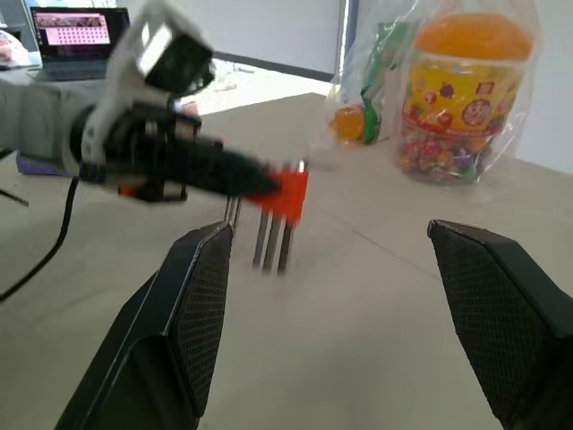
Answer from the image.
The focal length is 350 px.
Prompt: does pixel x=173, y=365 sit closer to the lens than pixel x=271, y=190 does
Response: Yes.

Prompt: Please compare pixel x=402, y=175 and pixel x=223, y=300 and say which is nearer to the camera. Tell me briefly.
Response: The nearer to the camera, of pixel x=402, y=175 and pixel x=223, y=300, is pixel x=223, y=300.

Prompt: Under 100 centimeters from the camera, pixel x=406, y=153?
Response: Yes.

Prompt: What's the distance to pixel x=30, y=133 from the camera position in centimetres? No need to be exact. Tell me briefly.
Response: From where the picture was taken, pixel x=30, y=133 is about 25 centimeters away.

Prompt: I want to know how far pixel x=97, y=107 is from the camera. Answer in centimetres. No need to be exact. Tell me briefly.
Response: The distance from the camera to pixel x=97, y=107 is 24 centimeters.

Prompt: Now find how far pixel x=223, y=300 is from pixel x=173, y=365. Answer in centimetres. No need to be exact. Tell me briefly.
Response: The segment joining pixel x=173, y=365 and pixel x=223, y=300 has a length of 3 centimeters.

